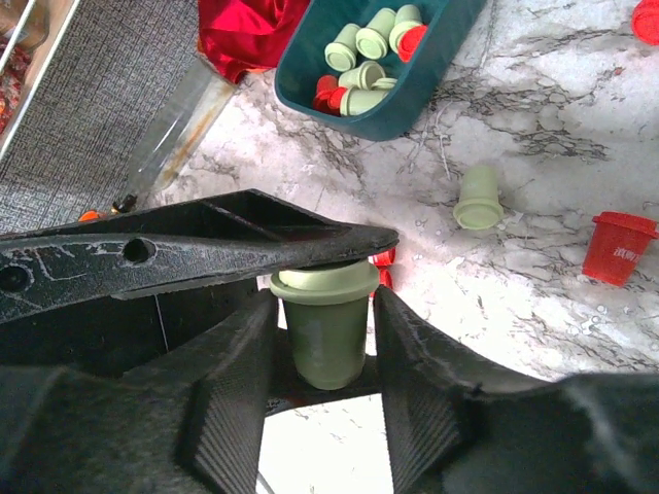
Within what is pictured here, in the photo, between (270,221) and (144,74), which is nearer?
(270,221)

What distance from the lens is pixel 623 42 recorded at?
29.9 cm

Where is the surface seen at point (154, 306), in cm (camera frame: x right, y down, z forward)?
(-6.7, 2.2, 15.3)

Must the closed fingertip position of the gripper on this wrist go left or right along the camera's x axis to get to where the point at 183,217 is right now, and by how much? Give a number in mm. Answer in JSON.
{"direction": "left", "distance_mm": 51}

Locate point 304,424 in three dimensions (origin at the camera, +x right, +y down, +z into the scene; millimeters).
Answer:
(-25, 161, 370)

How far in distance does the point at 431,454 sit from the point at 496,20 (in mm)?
404

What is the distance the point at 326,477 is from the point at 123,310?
274mm

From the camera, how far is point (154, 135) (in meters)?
0.631

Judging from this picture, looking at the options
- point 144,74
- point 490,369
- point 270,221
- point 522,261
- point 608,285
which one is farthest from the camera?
point 144,74

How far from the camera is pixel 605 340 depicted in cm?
25.9

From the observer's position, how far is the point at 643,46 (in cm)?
29.1

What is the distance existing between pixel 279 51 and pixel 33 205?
1.405 ft

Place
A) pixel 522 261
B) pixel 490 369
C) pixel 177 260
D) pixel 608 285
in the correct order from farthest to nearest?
pixel 522 261, pixel 608 285, pixel 177 260, pixel 490 369

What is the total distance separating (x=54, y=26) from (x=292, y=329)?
20.05 inches

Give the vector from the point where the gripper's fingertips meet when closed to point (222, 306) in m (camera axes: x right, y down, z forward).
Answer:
(-0.042, 0.007, 0.027)

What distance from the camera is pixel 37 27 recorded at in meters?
0.435

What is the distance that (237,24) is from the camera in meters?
0.506

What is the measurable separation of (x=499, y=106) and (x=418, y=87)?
7.0 centimetres

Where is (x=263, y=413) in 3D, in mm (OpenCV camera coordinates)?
(-20, 48, 118)

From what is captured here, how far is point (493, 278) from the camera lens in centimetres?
30.8

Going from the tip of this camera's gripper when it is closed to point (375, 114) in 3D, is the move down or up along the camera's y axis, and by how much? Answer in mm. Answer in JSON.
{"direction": "up", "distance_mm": 130}

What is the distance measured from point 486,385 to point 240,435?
0.177ft

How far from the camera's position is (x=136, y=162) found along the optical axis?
0.644 meters

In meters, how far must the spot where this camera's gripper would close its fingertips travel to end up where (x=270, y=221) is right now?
0.040

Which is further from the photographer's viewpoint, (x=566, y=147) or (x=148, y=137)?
(x=148, y=137)

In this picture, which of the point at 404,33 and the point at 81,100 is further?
the point at 81,100

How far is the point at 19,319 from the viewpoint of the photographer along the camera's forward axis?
122 mm
